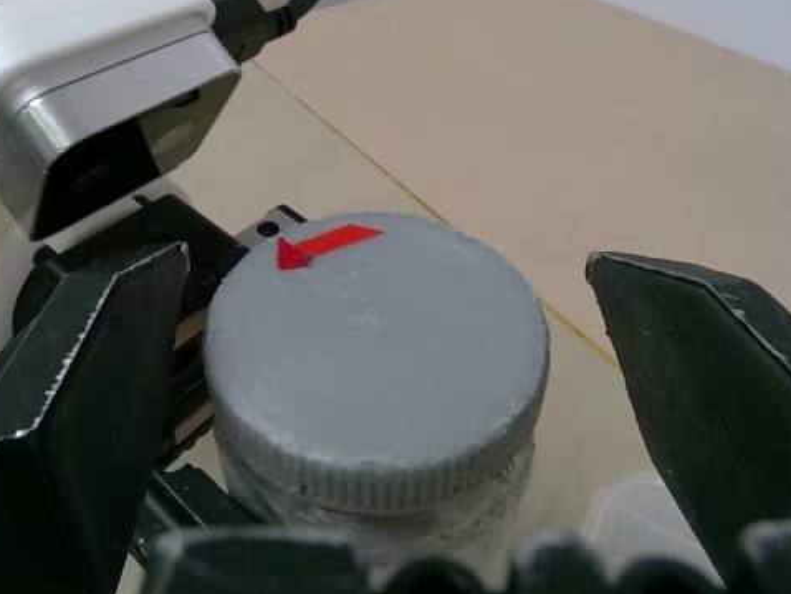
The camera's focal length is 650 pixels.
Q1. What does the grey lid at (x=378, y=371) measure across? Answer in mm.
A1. Something like 46 millimetres.

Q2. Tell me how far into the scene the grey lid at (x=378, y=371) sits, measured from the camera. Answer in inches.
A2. Approximately 3.2 inches.

